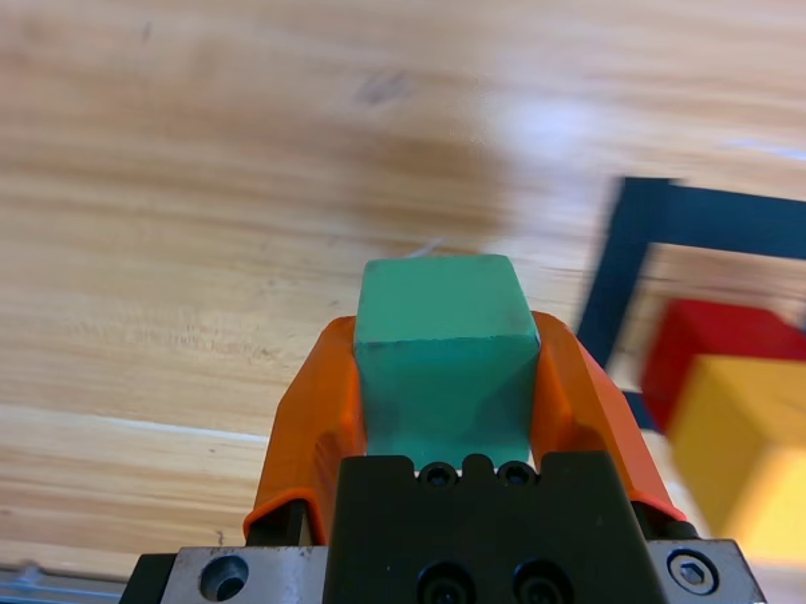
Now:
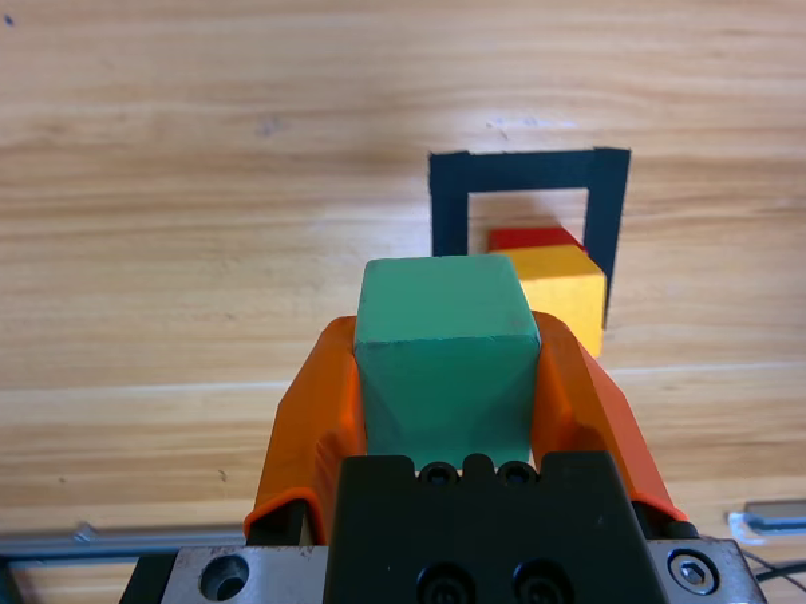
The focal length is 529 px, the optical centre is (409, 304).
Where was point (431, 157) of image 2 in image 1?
[624, 180]
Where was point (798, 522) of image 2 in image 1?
out of view
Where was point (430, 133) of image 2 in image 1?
[630, 143]
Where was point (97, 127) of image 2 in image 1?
[103, 44]
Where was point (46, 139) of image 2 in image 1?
[17, 50]
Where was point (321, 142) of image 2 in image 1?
[459, 129]
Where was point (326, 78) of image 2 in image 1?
[492, 26]
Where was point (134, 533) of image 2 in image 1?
[95, 581]
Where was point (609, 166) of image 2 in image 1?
out of view
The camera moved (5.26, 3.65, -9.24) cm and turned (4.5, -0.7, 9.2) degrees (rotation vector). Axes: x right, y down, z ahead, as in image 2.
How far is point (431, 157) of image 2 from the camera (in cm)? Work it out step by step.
In image 1: (624, 180)
Lens distortion: small
With the camera's turn undone = (624, 180) rotated by (-4.5, 0.7, -9.2) degrees = (609, 190)
Disparity in x = 609 - 431 = 178 px
Pixels from centre = 609 - 409 = 200 px
Depth = (focal length · move right - pixels from centre · move ahead) / disparity = (529 · 5.26 - 200 · (-9.24)) / 178 = (2782.54 - (-1848)) / 178 = 4630.54 / 178 = 26.0 cm
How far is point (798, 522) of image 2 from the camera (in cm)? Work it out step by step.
In image 1: out of view, so can't triangulate
Estimated depth ≈ 35.6 cm
